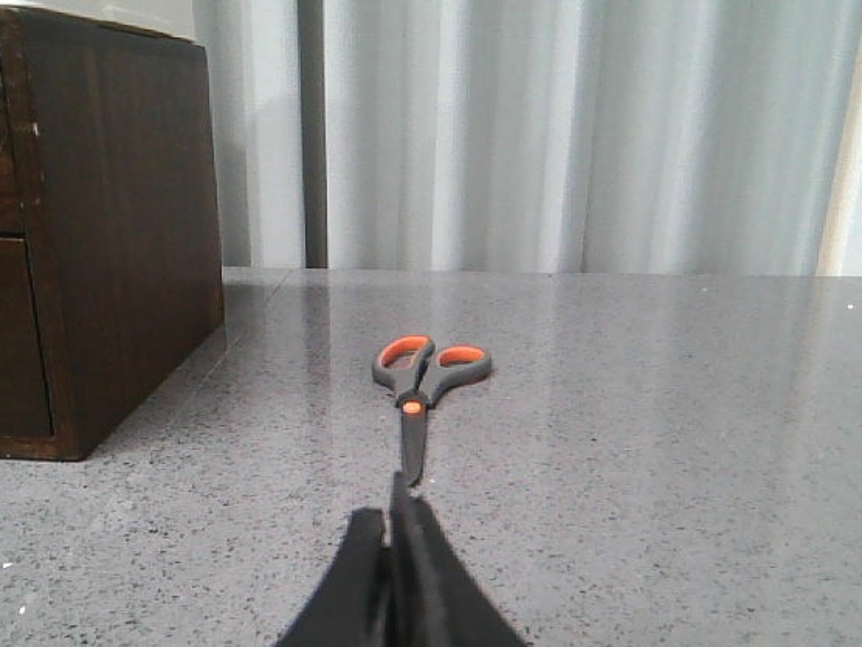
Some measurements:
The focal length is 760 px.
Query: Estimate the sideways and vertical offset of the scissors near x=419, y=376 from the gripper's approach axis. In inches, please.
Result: Go 0.7 inches to the right and 4.5 inches down.
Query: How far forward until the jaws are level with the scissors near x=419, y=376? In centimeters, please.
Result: That'd be 35.5 centimeters.
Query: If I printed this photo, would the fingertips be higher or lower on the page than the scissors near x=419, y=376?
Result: The fingertips are lower in the photo.
